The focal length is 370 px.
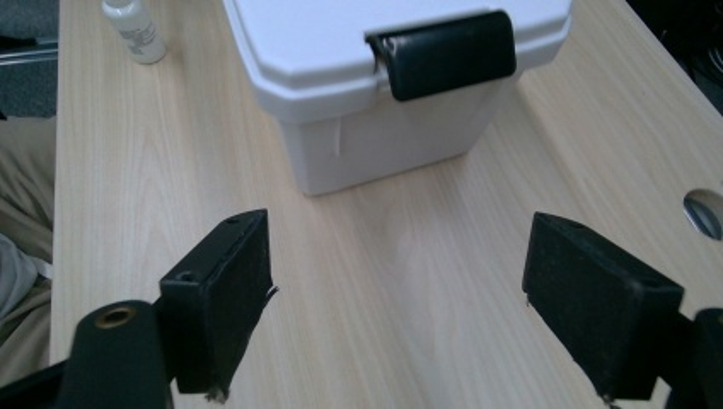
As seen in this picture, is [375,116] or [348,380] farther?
[348,380]

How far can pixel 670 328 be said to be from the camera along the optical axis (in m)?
0.07

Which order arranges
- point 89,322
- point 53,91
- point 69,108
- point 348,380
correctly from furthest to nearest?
point 53,91 → point 69,108 → point 348,380 → point 89,322

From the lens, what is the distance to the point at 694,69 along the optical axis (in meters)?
1.29

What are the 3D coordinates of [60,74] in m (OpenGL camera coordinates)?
(-0.261, 0.113, -0.320)

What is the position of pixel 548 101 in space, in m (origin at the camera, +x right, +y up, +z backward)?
(0.182, 0.100, -0.358)

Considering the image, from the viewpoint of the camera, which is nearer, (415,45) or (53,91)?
(415,45)

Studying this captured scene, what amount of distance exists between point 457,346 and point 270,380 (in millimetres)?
129

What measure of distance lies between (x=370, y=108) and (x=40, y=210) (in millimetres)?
368

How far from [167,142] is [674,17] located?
1.60 meters

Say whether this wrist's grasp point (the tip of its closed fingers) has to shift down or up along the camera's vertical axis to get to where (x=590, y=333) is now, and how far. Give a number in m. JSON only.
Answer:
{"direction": "down", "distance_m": 0.020}

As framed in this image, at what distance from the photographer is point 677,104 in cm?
36.8

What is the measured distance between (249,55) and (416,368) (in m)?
0.22

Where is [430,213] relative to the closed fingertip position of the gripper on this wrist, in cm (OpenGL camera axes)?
(4.7, -0.1, -18.7)

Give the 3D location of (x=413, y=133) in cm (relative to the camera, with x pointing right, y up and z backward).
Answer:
(3.5, 4.6, -24.4)

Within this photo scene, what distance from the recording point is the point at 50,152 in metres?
0.37

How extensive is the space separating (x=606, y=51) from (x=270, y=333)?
0.43m

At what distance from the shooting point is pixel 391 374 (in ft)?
0.82

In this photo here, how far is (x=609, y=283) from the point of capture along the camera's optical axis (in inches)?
2.74

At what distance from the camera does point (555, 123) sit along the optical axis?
347mm

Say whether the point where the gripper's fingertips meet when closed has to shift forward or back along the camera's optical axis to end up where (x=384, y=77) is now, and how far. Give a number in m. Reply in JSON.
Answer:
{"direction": "forward", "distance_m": 0.062}

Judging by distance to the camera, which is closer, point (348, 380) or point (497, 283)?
point (348, 380)

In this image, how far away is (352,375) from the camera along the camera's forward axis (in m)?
0.25

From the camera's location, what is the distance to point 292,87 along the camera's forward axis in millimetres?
166

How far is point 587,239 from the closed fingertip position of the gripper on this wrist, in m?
0.05

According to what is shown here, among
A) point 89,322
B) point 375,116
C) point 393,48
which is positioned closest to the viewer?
point 89,322

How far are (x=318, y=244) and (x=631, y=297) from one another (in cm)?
23.1
